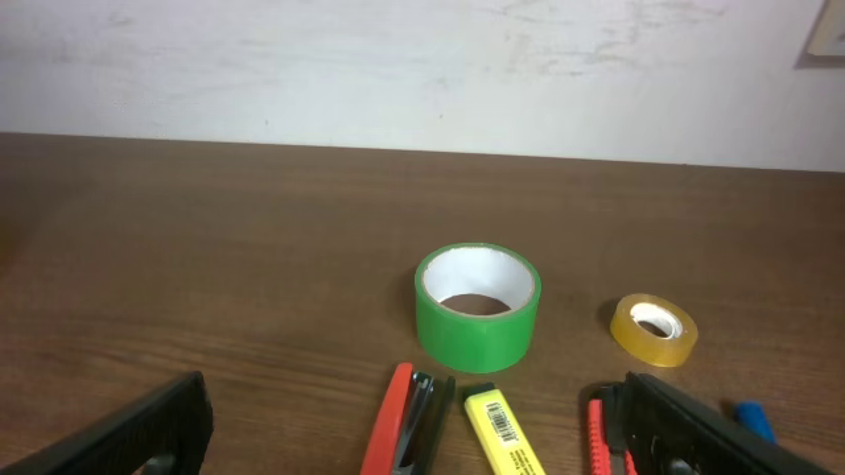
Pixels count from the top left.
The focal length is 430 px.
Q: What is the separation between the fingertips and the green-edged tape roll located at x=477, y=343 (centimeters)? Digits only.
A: 19
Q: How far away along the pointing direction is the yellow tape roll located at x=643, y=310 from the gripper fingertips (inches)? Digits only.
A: 8
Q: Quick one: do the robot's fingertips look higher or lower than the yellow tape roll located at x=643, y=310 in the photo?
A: lower
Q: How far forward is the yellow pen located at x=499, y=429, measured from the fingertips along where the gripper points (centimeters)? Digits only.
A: 11
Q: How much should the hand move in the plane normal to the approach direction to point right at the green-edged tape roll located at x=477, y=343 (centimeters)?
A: right 4, then down 11
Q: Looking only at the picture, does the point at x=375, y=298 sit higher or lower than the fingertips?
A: higher
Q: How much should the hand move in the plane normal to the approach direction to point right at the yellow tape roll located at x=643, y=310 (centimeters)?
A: right 17, then down 12
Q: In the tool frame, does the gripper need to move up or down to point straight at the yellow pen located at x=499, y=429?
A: down
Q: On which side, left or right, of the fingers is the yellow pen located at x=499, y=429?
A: right
